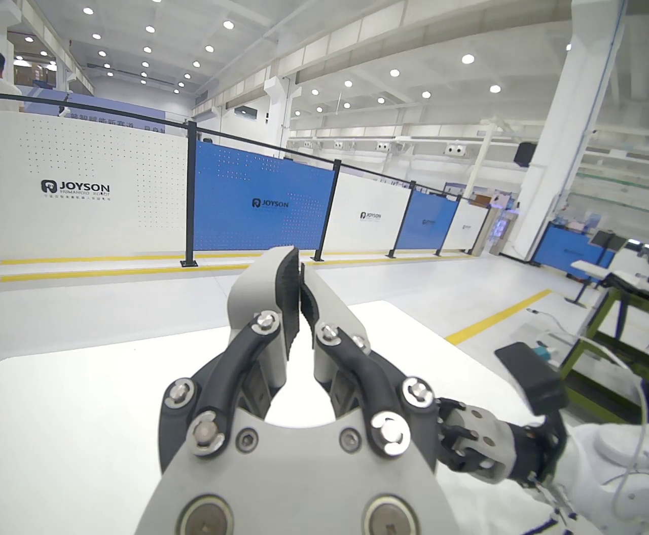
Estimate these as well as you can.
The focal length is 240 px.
What depth does the camera see the surface at (484, 449) at? Measure in cm.
23.5
Calculate the distance from the surface at (341, 18) to the surface at (484, 449). Measure in cm.
684.4
Along the viewing direction, how far away is the surface at (253, 296)? Measure in cm.
12.1
Quick sanity check: the surface at (400, 358) more than 30 centimetres out from the camera?
Yes.
Let me know the depth of the surface at (341, 18). Measure in cm.
457.3
Order the surface at (473, 16) and the surface at (433, 443) by distance to the camera: which is closest?
surface at (433, 443)
